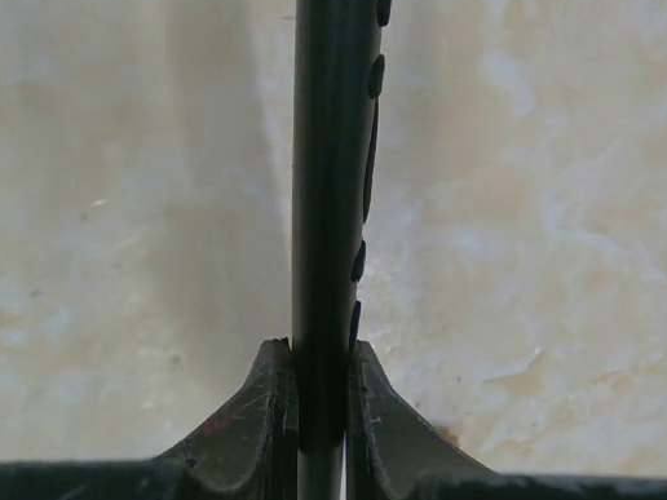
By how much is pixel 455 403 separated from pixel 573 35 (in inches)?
5.46

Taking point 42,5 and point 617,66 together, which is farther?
point 617,66

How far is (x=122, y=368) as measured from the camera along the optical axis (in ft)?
0.602

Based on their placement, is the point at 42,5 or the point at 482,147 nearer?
the point at 42,5

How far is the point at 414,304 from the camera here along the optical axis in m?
0.199

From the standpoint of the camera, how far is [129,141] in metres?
0.176

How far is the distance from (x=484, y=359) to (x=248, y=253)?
3.76 inches

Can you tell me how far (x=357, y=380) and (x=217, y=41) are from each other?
0.394 ft

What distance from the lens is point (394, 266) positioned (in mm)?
196

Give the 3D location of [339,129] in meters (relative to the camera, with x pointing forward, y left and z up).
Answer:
(0.091, -0.001, 0.019)

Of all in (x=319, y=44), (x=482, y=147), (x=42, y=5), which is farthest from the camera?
(x=482, y=147)

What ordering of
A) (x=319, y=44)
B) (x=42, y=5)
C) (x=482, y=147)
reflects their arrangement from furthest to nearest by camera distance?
(x=482, y=147) > (x=42, y=5) > (x=319, y=44)

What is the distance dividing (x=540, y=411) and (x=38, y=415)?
18.1cm

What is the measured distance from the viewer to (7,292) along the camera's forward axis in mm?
174

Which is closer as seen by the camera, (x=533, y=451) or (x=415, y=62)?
(x=415, y=62)

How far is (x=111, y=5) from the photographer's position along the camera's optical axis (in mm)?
170

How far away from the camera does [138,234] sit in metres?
0.179

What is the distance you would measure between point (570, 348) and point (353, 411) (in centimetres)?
14.9

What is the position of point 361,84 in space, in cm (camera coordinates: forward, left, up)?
(8.9, -0.4, 2.6)

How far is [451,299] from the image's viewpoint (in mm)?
201

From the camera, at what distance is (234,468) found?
6.9cm

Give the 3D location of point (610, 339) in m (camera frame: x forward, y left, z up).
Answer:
(0.215, -0.109, -0.035)
